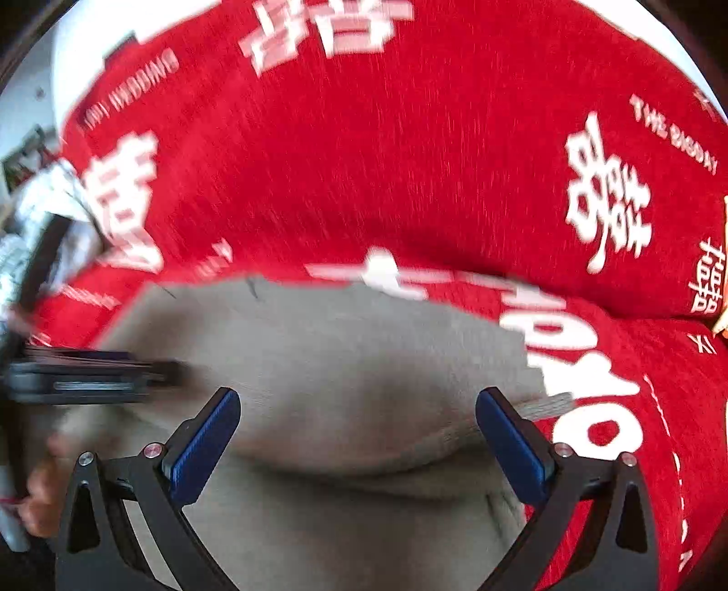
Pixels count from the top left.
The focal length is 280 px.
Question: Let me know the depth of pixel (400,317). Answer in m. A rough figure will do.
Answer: 0.25 meters

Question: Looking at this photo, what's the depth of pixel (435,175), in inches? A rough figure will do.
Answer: 10 inches

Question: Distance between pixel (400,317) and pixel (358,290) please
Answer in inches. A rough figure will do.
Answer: 2 inches

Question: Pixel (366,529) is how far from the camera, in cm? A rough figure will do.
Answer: 12 centimeters

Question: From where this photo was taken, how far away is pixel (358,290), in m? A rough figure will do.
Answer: 0.28 meters

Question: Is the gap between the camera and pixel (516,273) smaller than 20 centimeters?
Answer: Nope

